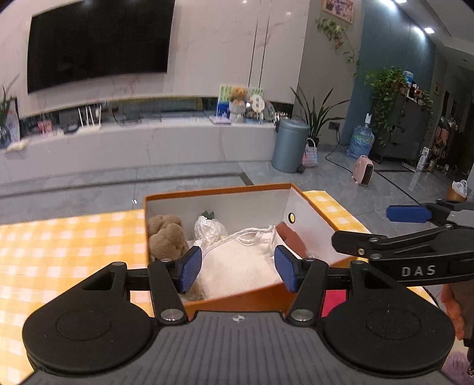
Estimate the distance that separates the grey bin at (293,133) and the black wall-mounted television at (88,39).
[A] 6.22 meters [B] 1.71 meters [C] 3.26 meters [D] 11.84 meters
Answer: [B] 1.71 meters
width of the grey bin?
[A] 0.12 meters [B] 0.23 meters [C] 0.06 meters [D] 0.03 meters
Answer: [B] 0.23 meters
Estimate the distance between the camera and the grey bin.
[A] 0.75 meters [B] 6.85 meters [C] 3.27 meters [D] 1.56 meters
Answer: [D] 1.56 meters
